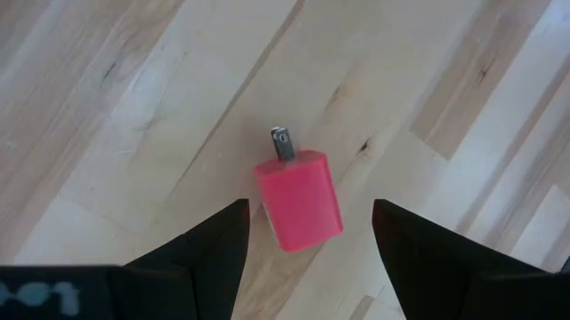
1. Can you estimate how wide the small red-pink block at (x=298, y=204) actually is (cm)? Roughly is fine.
Around 3 centimeters
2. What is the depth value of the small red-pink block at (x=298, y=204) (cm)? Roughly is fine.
Around 13 centimeters
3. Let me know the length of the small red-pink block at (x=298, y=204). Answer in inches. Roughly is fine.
Around 2 inches
